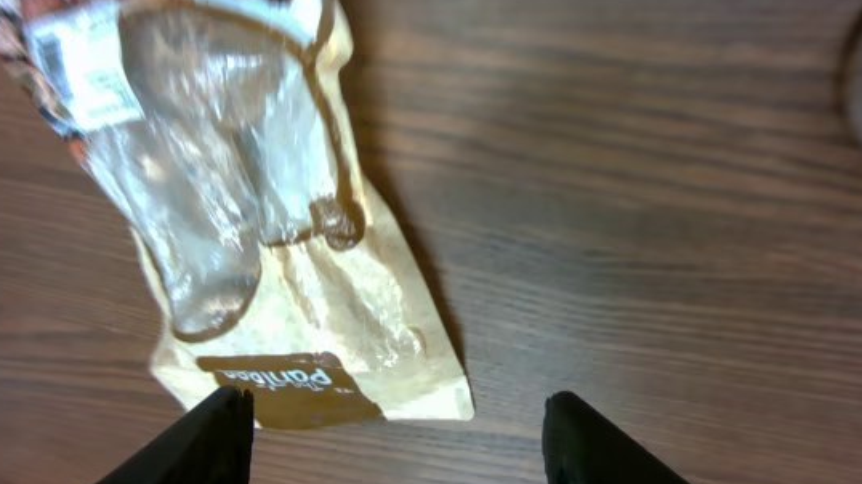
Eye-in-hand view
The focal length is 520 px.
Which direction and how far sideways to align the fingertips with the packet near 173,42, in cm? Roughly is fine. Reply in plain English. Centering the tool tip on the packet near 173,42 calls for a sideways translation of 7 cm left.
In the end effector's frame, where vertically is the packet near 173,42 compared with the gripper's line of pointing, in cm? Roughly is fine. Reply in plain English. In the eye-in-hand camera, the up/down gap between the gripper's aim and the packet near 173,42 is 6 cm up.
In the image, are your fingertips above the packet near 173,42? No.
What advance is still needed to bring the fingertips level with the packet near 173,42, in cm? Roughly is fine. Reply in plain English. Along the gripper's pointing direction, the packet near 173,42 lies ahead of the fingertips by 10 cm.
